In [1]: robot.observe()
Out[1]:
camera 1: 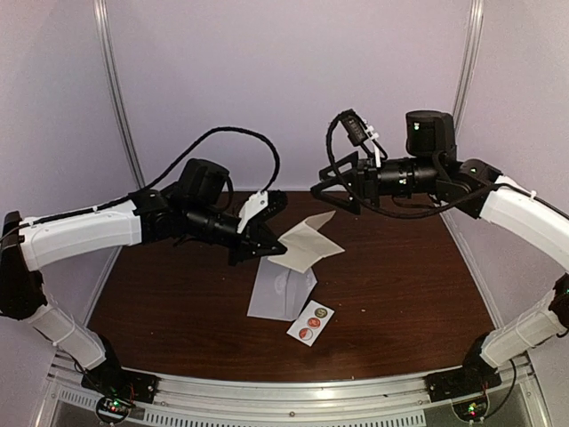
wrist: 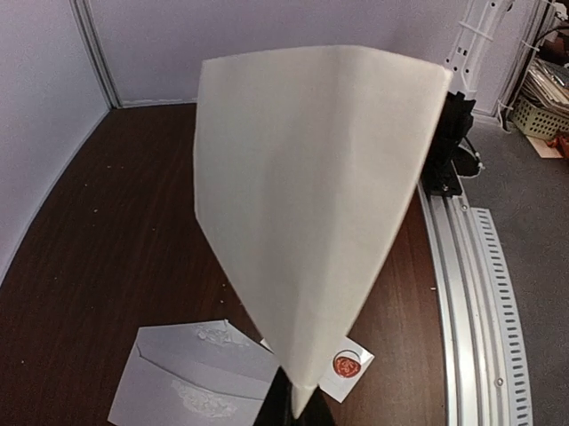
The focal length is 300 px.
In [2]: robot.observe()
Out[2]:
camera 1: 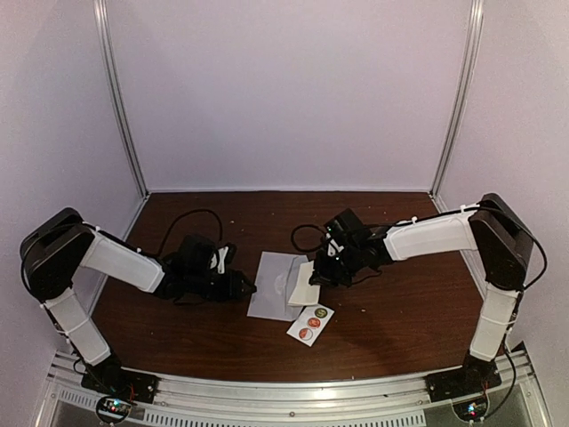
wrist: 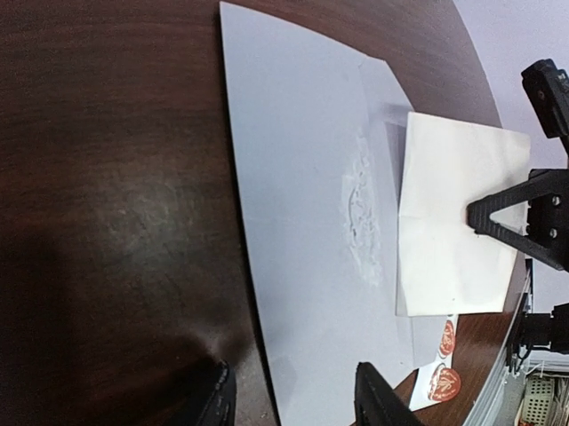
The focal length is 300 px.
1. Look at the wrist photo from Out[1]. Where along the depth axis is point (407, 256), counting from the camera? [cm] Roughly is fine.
39 cm
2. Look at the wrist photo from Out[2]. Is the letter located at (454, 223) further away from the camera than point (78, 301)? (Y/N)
Y
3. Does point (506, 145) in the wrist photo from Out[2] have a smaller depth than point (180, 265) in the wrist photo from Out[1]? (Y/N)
Y
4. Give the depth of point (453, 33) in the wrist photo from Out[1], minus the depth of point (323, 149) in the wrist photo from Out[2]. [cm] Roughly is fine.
33 cm
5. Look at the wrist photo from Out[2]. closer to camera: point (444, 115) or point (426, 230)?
point (426, 230)
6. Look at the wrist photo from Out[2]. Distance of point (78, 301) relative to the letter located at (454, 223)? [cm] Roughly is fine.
20 cm
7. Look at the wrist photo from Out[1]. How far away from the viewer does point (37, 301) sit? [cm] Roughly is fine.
34 cm
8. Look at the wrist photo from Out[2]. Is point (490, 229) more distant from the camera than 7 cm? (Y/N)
Y
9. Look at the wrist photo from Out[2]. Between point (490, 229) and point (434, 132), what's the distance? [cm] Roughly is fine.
7 cm
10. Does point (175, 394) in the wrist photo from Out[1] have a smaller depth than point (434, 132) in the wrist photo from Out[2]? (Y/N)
N
